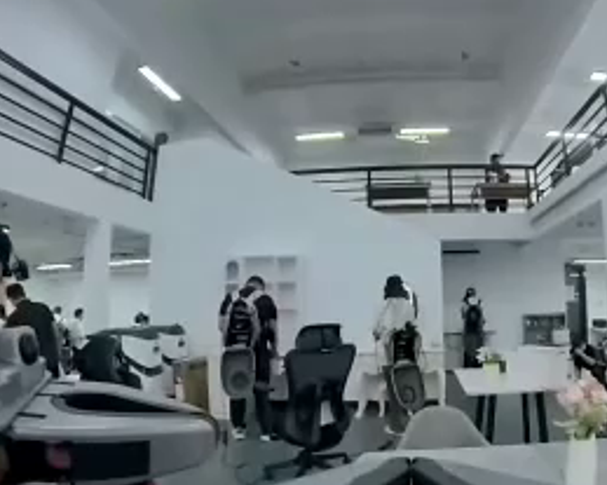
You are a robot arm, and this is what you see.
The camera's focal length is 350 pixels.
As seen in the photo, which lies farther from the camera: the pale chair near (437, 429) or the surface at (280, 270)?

surface at (280, 270)

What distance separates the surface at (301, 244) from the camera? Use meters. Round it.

4.3

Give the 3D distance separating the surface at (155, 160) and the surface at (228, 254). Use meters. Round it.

1.9

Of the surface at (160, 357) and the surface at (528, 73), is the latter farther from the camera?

Yep.

